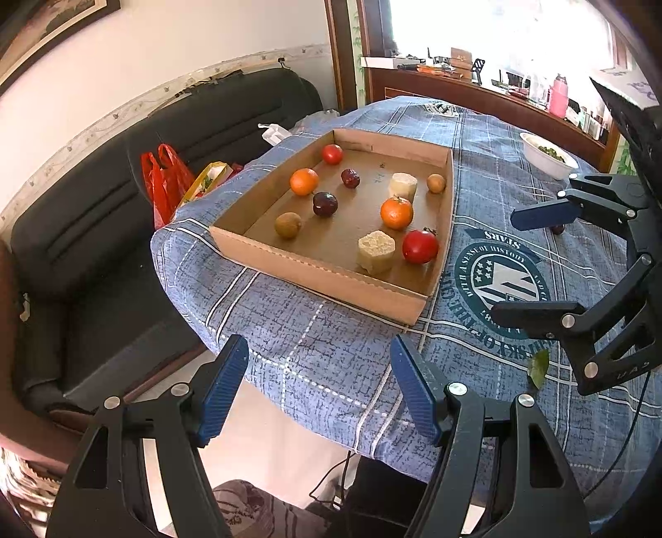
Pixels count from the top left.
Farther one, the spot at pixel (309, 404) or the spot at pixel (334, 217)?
the spot at pixel (334, 217)
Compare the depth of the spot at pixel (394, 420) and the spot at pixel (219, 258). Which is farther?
the spot at pixel (219, 258)
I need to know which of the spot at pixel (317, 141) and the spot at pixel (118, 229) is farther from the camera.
the spot at pixel (118, 229)
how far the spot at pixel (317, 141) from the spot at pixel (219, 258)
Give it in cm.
24.1 cm
